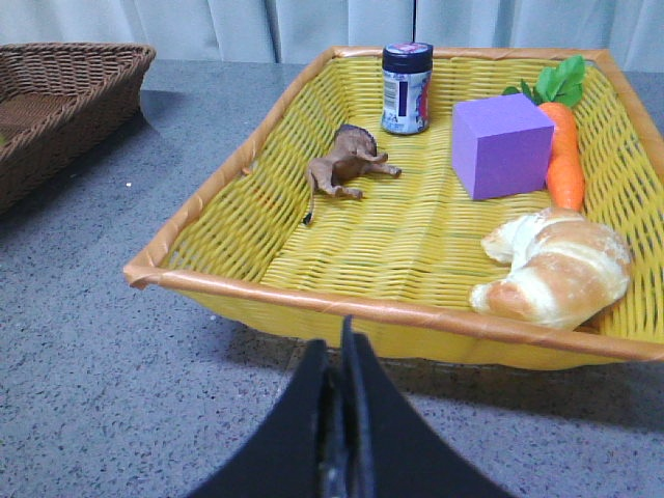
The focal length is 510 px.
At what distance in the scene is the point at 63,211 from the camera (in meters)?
0.458

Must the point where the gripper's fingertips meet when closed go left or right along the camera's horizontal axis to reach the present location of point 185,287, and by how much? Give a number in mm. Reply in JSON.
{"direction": "left", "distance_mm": 75}

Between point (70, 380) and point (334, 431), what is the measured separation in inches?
10.67

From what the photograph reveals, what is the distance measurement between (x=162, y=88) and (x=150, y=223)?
31.6cm

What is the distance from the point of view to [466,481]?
0.063 meters

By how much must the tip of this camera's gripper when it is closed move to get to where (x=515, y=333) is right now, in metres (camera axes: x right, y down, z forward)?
(0.079, 0.010, 0.108)

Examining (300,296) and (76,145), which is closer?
(300,296)

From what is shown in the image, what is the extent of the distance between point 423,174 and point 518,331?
252mm

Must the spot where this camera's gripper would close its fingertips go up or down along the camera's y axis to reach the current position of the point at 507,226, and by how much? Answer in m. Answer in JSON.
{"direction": "up", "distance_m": 0.039}

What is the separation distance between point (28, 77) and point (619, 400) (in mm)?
713

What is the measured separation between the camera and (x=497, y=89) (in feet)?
1.699

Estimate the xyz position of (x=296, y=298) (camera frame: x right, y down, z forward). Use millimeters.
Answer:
(-16, 29, 244)

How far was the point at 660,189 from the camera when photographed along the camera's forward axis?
0.311 meters

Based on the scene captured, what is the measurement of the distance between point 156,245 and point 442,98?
35.8 cm

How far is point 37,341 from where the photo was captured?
33.5 centimetres

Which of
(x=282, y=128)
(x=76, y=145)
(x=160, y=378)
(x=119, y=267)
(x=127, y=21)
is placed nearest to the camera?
(x=160, y=378)

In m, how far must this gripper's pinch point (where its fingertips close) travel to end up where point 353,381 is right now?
0.026

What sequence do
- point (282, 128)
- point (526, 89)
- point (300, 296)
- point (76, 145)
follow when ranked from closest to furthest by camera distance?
point (300, 296) < point (282, 128) < point (526, 89) < point (76, 145)

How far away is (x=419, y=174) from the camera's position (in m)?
0.458

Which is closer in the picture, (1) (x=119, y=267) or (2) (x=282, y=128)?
(1) (x=119, y=267)

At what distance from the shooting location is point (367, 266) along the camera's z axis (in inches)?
14.15

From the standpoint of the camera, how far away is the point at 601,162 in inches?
15.61

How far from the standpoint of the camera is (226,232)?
339mm

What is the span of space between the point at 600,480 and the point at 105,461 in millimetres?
245

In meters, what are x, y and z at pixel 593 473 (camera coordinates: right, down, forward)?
(0.127, 0.114, 0.248)

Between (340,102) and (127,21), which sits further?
(127,21)

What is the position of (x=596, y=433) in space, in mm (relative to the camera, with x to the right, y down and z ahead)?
(137, 100, 264)
